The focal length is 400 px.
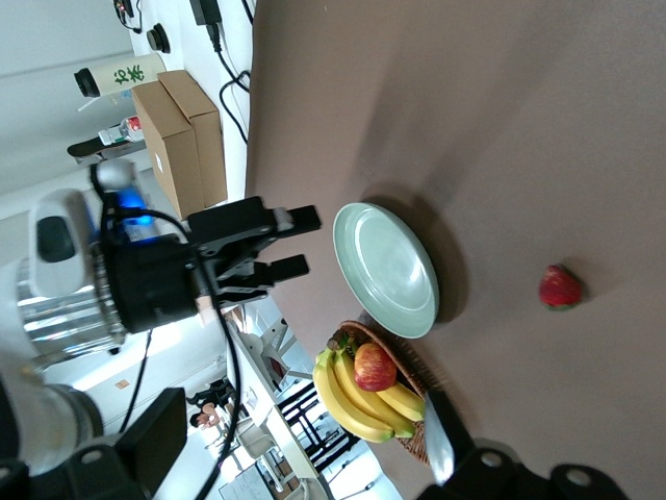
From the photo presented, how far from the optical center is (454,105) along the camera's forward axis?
0.351 m

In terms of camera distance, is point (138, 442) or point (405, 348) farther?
point (405, 348)

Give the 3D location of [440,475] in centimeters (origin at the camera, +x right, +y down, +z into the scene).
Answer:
(3.3, 6.9, 12.4)

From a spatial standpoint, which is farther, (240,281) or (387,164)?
(387,164)

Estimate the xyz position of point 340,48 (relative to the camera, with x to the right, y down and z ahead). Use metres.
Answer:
(0.006, -0.223, 0.440)

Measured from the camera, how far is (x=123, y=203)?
336 millimetres

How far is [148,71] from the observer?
3.257 feet

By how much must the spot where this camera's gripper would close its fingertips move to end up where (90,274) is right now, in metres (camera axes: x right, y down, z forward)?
(-0.171, -0.043, 0.133)

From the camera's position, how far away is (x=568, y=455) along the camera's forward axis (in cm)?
42.2

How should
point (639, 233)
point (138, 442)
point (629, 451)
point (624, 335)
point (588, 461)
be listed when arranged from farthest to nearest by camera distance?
point (588, 461) → point (629, 451) → point (624, 335) → point (639, 233) → point (138, 442)

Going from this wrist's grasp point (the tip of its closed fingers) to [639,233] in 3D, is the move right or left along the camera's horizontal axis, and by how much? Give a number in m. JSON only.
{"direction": "right", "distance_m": 0.218}

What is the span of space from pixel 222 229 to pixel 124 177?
0.101m

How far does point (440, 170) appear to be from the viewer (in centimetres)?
39.6

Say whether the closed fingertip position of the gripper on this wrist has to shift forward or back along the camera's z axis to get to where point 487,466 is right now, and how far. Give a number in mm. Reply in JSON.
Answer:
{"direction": "back", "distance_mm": 63}

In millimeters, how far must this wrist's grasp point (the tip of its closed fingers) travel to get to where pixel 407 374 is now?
437

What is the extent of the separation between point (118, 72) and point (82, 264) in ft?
2.895

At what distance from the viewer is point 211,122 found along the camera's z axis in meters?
0.843

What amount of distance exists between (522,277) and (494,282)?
0.035 m

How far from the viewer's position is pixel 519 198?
0.337 m

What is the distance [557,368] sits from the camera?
384 mm

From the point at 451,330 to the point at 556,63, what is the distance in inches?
12.63

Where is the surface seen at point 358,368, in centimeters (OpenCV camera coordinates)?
(3.5, 17.5, 60.5)

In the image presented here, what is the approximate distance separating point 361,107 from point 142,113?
0.618 m

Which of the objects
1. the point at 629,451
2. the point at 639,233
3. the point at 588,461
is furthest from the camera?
the point at 588,461

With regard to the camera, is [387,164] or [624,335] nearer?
[624,335]

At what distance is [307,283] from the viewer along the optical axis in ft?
2.754

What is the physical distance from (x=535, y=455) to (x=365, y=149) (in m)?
0.411
